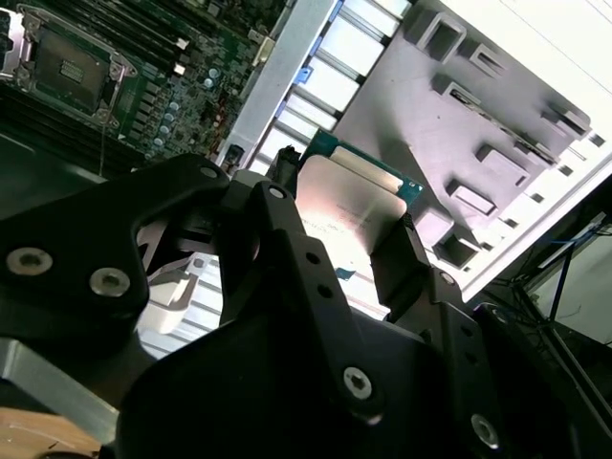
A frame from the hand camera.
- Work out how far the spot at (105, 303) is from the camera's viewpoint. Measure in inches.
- Approximately 2.4 in.
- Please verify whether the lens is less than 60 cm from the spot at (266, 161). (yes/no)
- Yes.
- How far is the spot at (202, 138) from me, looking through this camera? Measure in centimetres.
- Roughly 37.0 cm from the viewpoint.
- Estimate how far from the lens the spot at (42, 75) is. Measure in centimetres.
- Roughly 33.7 cm from the viewpoint.
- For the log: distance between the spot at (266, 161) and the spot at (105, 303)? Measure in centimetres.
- Around 35.3 cm.
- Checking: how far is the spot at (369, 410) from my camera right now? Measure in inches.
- The spot at (369, 410) sits about 2.4 in away.
